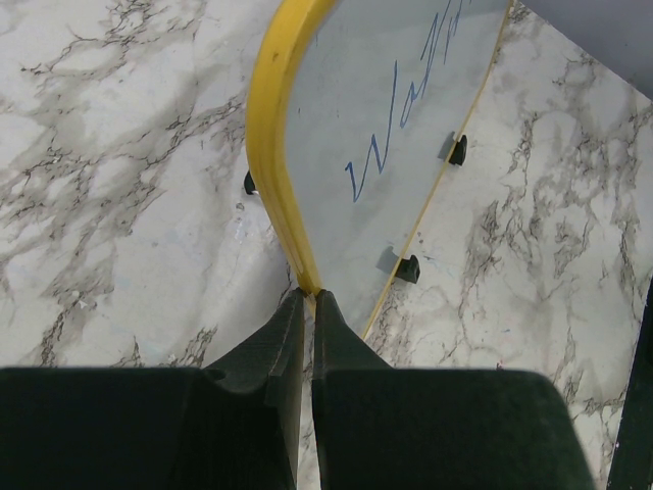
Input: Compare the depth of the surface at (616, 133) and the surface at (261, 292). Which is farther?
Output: the surface at (616, 133)
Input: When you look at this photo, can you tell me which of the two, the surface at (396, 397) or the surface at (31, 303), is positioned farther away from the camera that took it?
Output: the surface at (31, 303)
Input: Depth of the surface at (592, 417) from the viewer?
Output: 38.0 centimeters
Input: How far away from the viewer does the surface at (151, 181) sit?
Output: 32.7 centimeters
